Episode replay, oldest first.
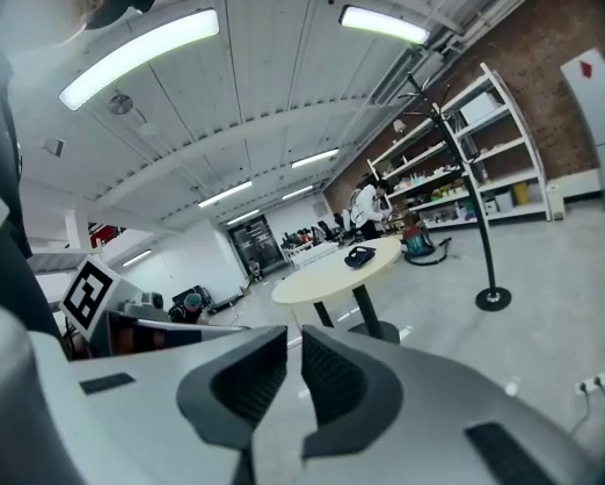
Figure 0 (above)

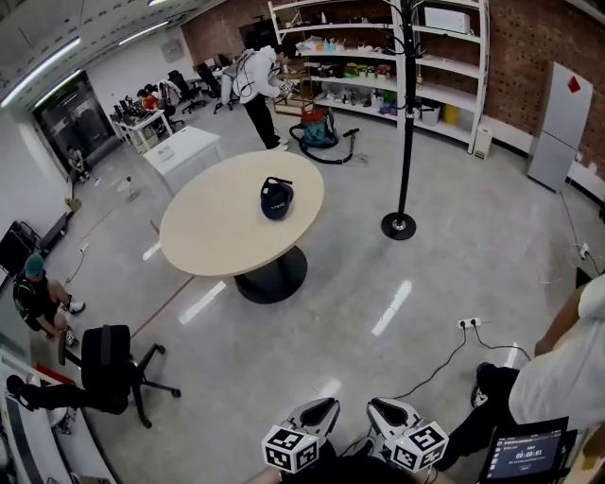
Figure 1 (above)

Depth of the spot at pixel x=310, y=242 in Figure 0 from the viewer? 4.79 m
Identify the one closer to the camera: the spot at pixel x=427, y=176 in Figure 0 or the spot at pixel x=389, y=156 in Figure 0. the spot at pixel x=427, y=176 in Figure 0
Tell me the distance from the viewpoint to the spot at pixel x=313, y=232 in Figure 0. 5.77 m
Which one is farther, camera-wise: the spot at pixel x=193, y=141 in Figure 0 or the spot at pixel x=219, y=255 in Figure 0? the spot at pixel x=219, y=255 in Figure 0
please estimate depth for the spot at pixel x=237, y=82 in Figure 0 1.46 m
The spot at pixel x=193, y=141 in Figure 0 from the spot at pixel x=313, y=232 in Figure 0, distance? 4.35 m
